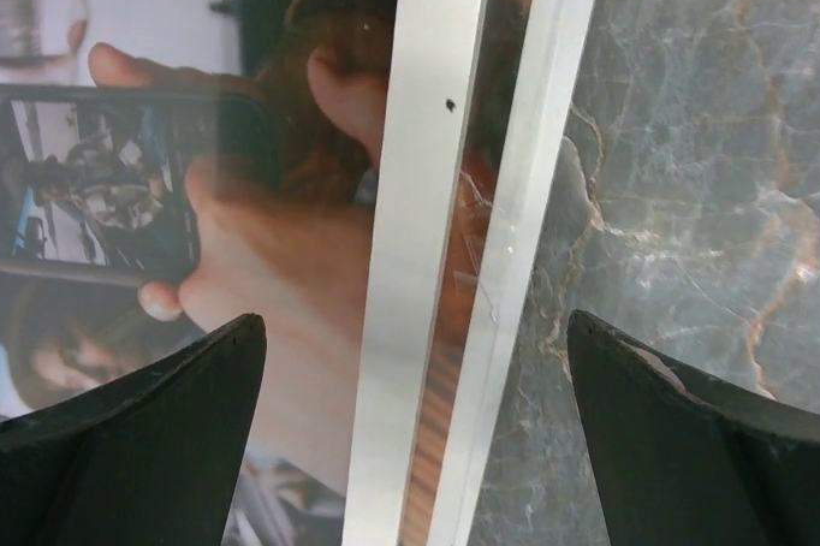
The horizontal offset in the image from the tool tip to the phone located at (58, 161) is 13cm to the left.
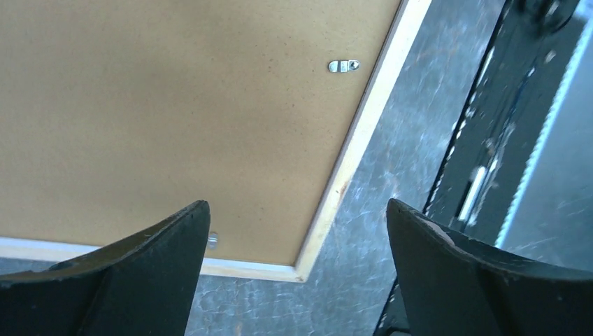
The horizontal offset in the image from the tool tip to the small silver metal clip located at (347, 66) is 4cm to the right.
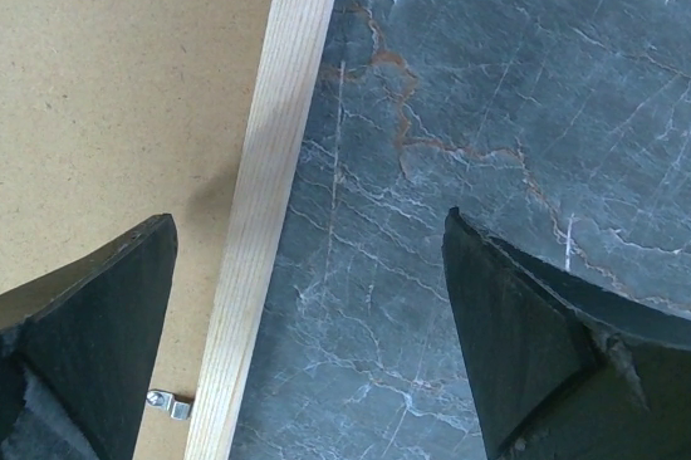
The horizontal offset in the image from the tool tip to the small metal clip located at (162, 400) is 5cm to the left.
